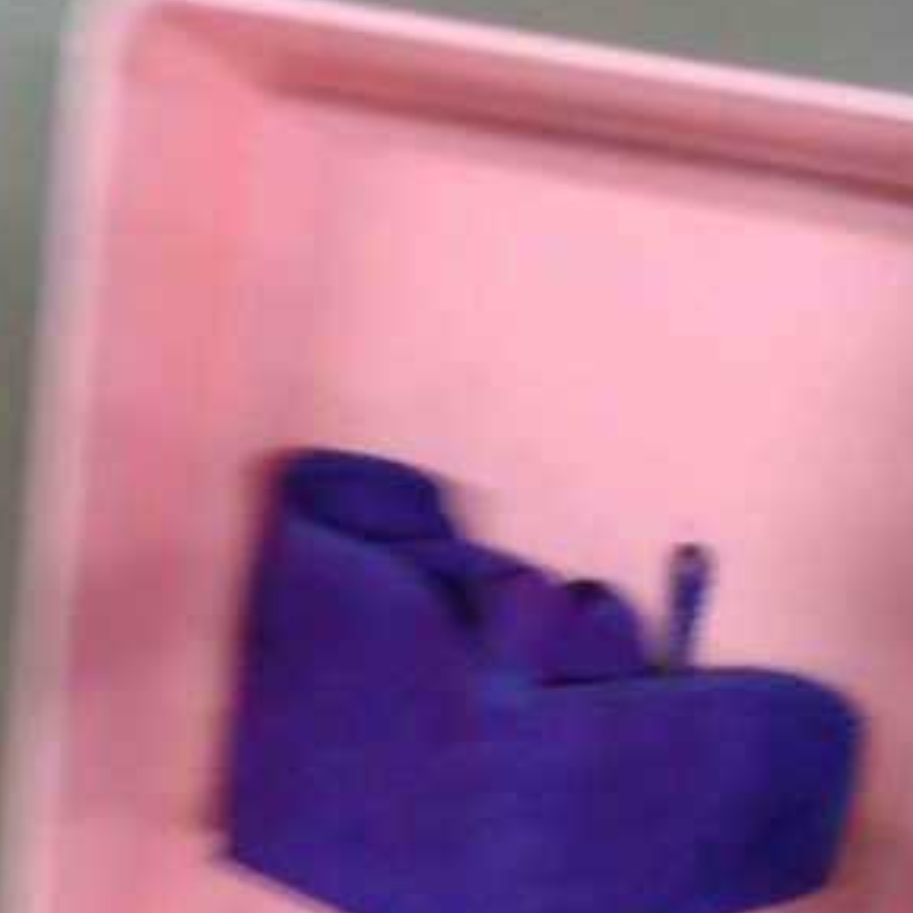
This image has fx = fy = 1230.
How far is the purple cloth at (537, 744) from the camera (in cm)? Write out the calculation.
Physical size ≈ 17.9 cm
Edge pixels: (245, 659), (839, 832)
Apparent size = √((839 − 245)² + (832 − 659)²) = 619 px
Distance from the camera = focal length × physical size ÷ apparent size = 1230 × 17.9 ÷ 619 = 35.6 cm
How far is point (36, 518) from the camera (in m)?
0.38
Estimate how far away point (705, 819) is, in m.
0.35
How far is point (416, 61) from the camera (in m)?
0.25
